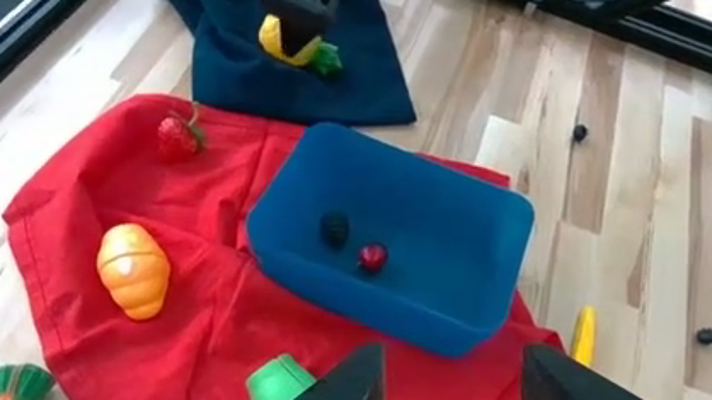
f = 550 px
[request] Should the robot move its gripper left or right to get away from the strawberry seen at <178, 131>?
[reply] Right
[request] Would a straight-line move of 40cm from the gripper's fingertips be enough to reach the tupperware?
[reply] Yes
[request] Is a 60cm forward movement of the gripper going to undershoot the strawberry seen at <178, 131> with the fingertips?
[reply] No
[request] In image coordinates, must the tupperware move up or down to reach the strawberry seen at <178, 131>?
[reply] Up
